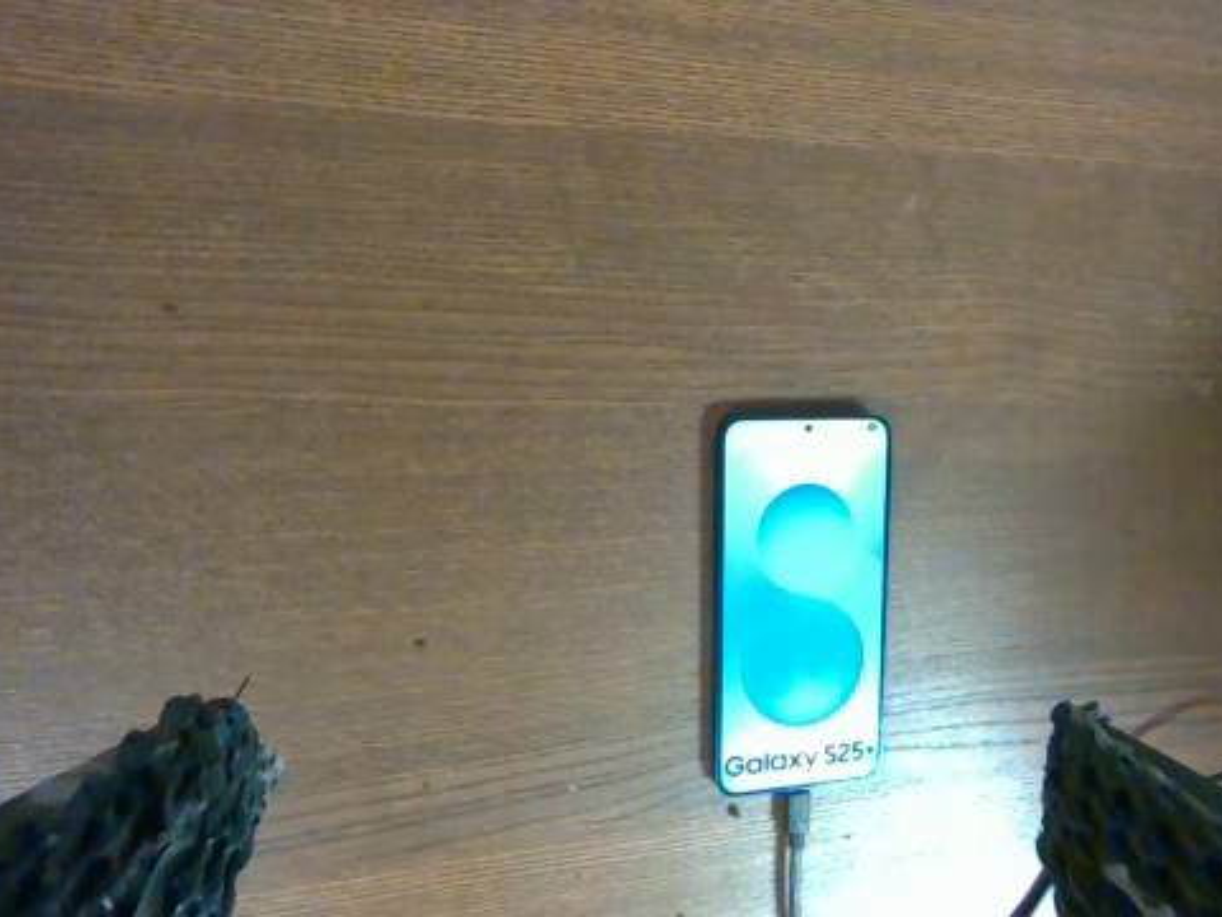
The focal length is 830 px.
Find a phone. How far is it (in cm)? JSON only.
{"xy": [805, 467], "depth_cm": 33.7}
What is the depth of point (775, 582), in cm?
33.8
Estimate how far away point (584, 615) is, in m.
0.326
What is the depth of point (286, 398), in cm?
29.0
